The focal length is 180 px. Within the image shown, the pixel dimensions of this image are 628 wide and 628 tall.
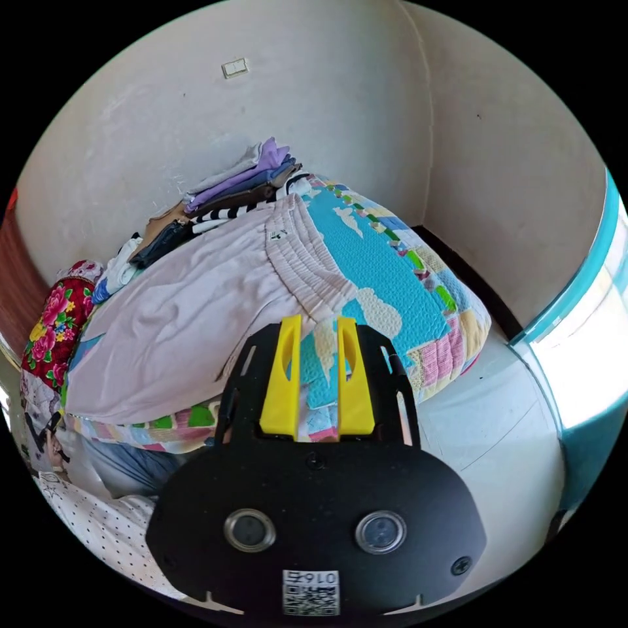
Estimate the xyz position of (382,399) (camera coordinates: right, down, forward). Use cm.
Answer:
(2.6, 3.2, 6.7)

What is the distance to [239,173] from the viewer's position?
15.08 inches

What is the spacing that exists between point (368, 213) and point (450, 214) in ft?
3.100

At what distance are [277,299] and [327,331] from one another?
70mm

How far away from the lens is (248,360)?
0.273 ft

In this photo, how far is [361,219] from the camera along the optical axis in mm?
316

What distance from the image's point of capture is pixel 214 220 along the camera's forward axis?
0.451m

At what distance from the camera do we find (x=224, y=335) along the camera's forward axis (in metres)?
0.198

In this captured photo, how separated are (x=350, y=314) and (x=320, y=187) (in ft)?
1.672

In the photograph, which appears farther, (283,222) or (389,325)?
(283,222)

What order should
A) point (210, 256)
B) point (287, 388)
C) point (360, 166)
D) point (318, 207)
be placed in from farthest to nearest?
point (360, 166)
point (318, 207)
point (210, 256)
point (287, 388)

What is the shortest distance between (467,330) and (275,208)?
44.4 centimetres

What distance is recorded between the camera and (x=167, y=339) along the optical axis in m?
0.204

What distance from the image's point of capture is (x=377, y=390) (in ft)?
0.231

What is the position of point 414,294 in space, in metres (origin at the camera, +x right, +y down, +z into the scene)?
(0.116, -0.028, 0.201)

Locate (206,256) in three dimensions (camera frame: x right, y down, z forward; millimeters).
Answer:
(-230, -128, 330)

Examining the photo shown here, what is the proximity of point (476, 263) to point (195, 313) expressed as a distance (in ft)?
4.160

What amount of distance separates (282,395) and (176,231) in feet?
2.283

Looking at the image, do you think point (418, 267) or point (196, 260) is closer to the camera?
point (418, 267)

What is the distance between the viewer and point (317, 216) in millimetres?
360

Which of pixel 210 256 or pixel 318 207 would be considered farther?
pixel 318 207

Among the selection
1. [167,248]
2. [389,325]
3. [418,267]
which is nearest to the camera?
[389,325]

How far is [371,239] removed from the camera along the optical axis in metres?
0.271
